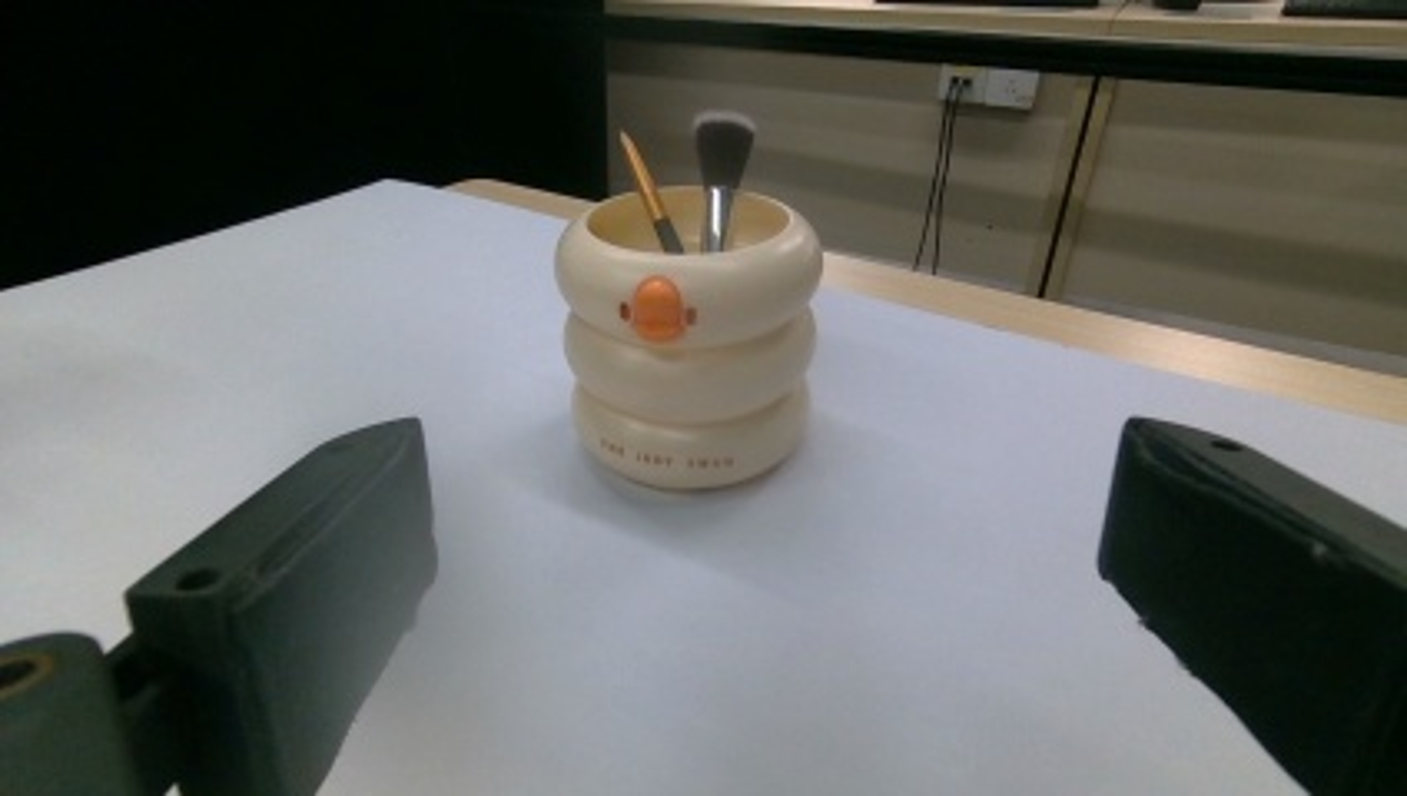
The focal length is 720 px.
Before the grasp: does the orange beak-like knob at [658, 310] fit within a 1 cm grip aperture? no
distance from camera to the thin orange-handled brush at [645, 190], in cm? 29.9 cm, roughly.
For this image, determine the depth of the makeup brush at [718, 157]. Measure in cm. 29.2 cm, roughly.
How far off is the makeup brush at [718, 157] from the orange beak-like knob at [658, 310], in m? It comes to 0.090 m.
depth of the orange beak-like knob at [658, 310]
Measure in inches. About 9.4 in from the camera.
